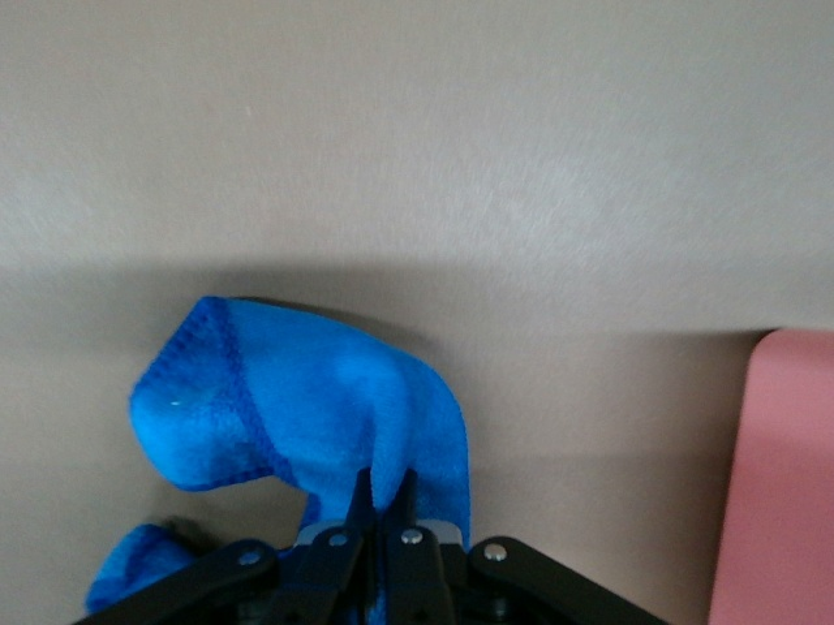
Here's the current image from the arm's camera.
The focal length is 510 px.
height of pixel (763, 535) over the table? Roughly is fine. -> It's 27mm up.
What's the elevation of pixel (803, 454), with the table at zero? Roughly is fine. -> It's 35mm up.
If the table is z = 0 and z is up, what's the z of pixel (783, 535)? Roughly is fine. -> Its height is 34mm.
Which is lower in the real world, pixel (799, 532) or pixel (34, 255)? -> Pixel (34, 255) is lower.
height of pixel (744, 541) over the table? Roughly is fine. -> Its height is 20mm.
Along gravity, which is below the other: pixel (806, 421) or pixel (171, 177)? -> Pixel (171, 177) is lower.
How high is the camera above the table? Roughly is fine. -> The camera is at 167mm.
